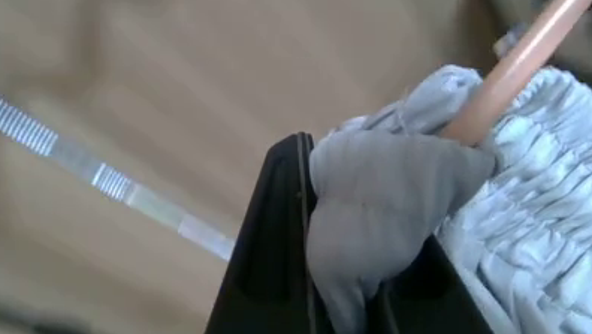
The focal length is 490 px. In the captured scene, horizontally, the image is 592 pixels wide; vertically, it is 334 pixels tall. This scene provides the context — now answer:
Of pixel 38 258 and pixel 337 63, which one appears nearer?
pixel 38 258

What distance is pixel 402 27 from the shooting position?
3.048 feet

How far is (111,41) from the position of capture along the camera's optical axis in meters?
0.62

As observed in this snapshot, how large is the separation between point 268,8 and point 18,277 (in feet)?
1.70

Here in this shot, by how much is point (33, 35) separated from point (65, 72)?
5.4 centimetres

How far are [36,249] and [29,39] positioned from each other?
10.28 inches

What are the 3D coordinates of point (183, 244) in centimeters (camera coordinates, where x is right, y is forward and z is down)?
(-17.5, 74.6, 12.0)

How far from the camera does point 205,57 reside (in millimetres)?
705

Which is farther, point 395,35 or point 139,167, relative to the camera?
point 395,35

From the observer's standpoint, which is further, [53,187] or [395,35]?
[395,35]

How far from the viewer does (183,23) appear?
2.202 ft

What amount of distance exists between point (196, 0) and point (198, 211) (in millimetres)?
313

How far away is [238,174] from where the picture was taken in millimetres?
788

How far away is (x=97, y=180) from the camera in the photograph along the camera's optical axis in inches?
25.30

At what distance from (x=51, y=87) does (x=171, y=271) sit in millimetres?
321

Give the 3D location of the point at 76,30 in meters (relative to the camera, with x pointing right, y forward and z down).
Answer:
(-0.269, 0.588, -0.168)

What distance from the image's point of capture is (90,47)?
602mm

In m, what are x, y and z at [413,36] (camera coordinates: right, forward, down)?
(0.229, 0.952, -0.256)

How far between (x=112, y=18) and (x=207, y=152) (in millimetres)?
232

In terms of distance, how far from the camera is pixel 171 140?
701 mm

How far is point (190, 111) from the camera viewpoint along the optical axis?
27.94 inches
